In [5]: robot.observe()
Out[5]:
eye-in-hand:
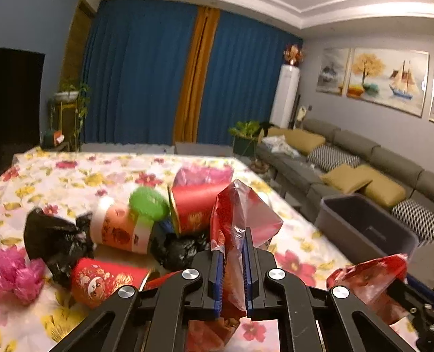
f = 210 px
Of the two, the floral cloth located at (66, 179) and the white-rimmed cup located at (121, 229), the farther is the floral cloth.
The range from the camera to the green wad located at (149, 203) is 24 cm.
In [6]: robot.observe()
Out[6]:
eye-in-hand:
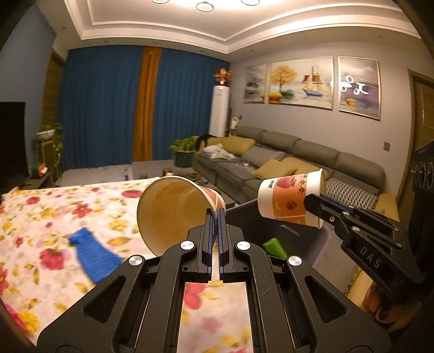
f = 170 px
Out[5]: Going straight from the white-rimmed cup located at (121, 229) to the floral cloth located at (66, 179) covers 30 cm.
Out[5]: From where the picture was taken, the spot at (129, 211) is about 24 cm away.
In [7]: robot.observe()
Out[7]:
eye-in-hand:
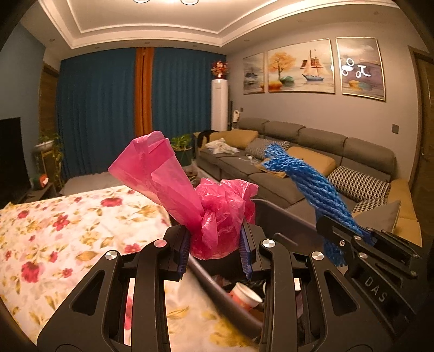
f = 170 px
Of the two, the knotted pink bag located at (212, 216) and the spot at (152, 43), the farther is the spot at (152, 43).
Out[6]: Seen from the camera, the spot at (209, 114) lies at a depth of 338 cm.
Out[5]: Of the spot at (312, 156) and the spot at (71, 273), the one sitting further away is the spot at (312, 156).
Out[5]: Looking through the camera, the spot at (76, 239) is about 21 cm away.
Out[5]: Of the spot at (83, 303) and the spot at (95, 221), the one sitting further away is the spot at (95, 221).
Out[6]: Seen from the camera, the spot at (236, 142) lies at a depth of 270 cm.
